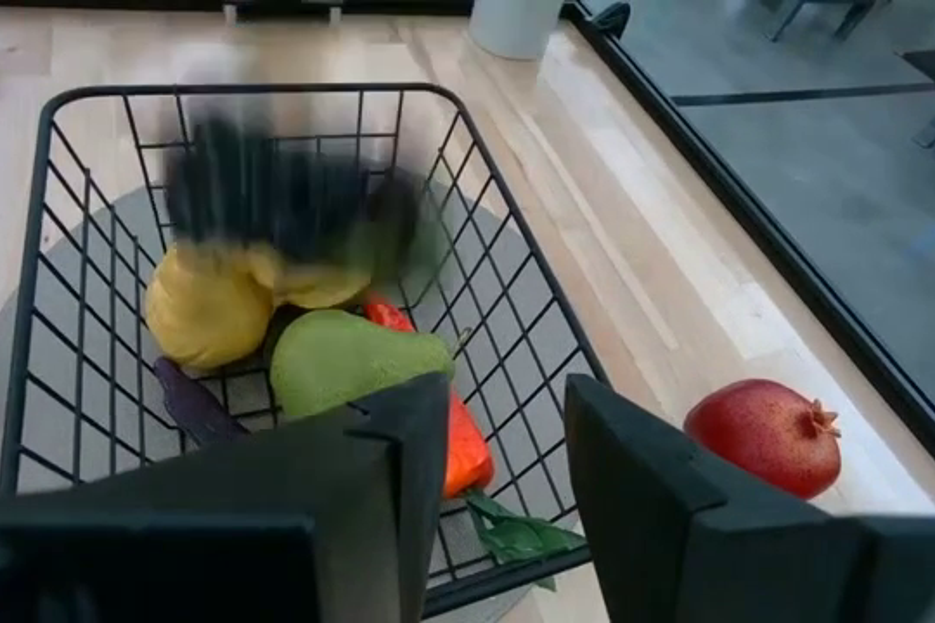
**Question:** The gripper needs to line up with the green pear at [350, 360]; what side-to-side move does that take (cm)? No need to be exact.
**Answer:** The lateral move that lines the hand up with the green pear at [350, 360] is 6 cm to the left.

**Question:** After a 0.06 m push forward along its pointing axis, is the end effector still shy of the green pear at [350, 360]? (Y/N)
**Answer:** Y

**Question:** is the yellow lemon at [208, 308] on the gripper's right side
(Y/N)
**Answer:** N

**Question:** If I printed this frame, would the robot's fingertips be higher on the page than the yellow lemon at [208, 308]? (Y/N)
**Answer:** N.

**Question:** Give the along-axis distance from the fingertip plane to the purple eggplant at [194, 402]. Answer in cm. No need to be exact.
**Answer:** The gripper's remaining advance to be level with the purple eggplant at [194, 402] is 16 cm.

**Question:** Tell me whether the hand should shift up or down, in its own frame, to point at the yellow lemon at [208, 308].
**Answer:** For pointing at the yellow lemon at [208, 308], the required vertical shift in the end effector's frame is down.

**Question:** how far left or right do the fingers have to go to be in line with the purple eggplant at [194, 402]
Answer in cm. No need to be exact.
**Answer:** Taken left-right from the claw, the purple eggplant at [194, 402] is located 15 cm to the left.

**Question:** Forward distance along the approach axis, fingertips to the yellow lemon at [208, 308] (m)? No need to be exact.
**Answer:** The axial distance from the jaws to the yellow lemon at [208, 308] is 0.18 m.

